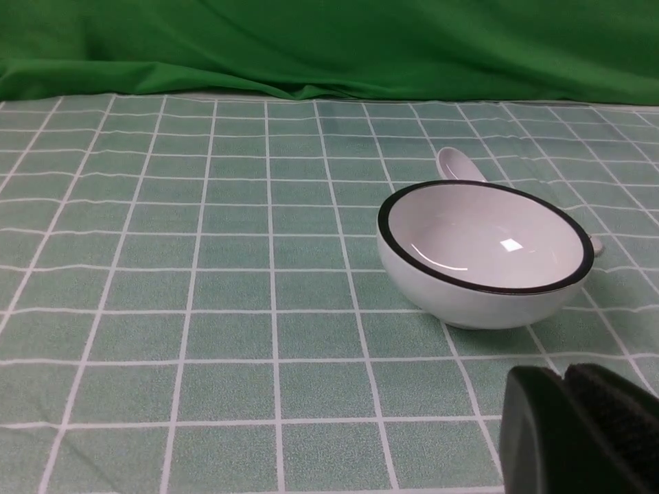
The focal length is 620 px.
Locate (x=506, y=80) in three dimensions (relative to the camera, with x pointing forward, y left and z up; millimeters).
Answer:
(634, -178, 168)

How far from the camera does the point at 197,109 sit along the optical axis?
0.571 meters

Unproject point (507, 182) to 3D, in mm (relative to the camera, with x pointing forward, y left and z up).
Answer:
(499, -142, 52)

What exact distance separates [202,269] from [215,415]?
0.113 meters

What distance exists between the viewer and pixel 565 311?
0.367m

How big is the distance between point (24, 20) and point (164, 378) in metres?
0.423

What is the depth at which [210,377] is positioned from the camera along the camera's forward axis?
0.990 ft

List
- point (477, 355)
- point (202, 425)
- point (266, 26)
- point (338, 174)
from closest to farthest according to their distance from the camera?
point (202, 425)
point (477, 355)
point (338, 174)
point (266, 26)

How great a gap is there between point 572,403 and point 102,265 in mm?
318

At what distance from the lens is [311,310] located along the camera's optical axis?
0.350 metres

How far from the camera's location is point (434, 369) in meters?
0.318

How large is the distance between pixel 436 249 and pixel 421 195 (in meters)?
0.034

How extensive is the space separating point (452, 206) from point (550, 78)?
1.082 ft

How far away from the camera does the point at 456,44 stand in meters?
0.608

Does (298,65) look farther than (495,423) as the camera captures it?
Yes

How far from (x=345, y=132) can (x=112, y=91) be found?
0.732 ft

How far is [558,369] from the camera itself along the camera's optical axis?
0.325 metres

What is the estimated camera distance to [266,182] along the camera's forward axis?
46.8cm

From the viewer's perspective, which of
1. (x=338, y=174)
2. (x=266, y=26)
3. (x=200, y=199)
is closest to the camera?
(x=200, y=199)

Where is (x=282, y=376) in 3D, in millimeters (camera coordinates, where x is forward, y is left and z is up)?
(306, 23, -64)

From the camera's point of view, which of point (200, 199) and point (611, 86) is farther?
point (611, 86)

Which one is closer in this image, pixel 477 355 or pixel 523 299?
pixel 523 299

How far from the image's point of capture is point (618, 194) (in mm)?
496
